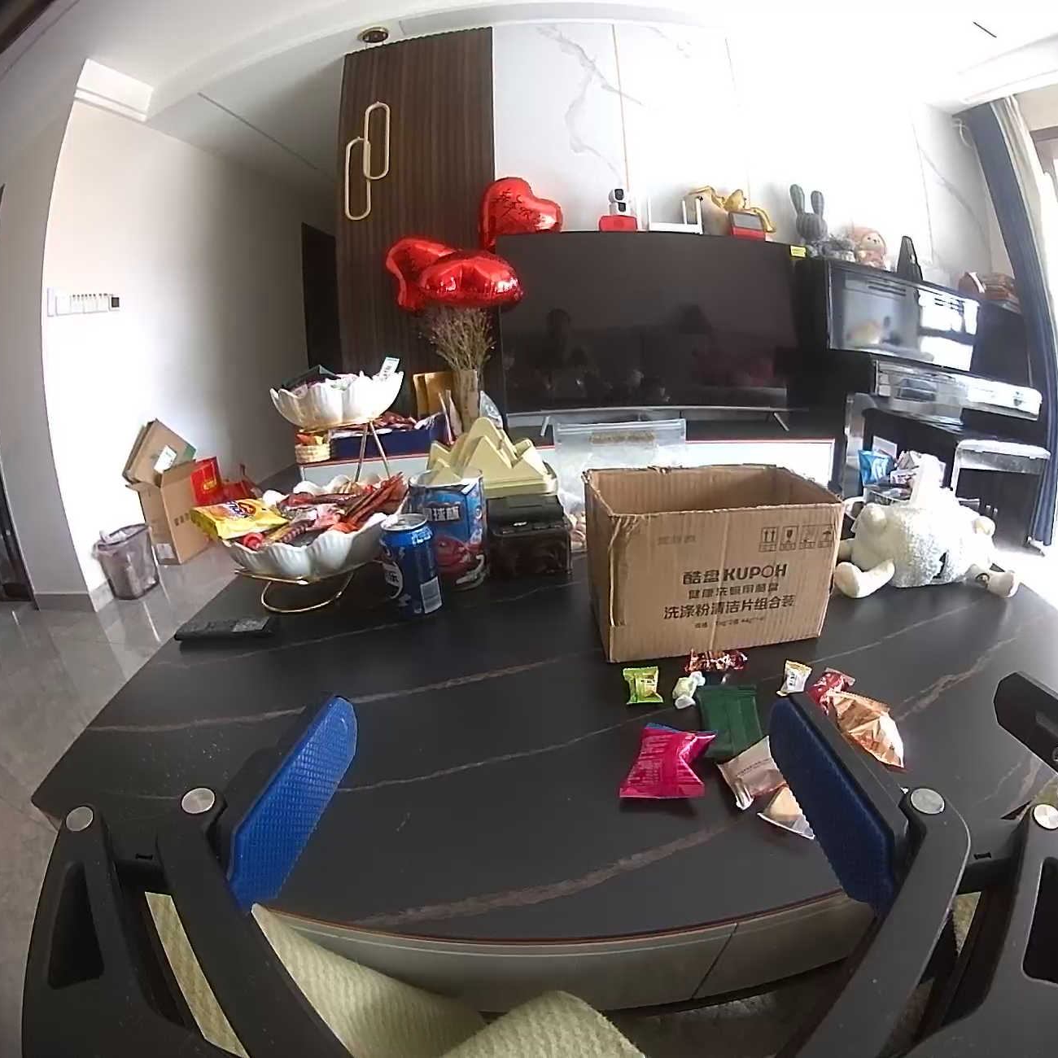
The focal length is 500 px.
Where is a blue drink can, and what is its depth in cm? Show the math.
Location: (407, 538)
Opposite edges: (384, 569), (435, 561)
Size in pixels = √((435 − 384)² + (569 − 561)²) = 52 px
Real size ≈ 5.8 cm
Distance = focal length × real size ÷ size in pixels = 500 × 5.8 ÷ 52 = 55.8 cm
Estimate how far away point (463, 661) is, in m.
0.48
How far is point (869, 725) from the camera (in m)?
0.30
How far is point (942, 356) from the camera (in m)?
1.64
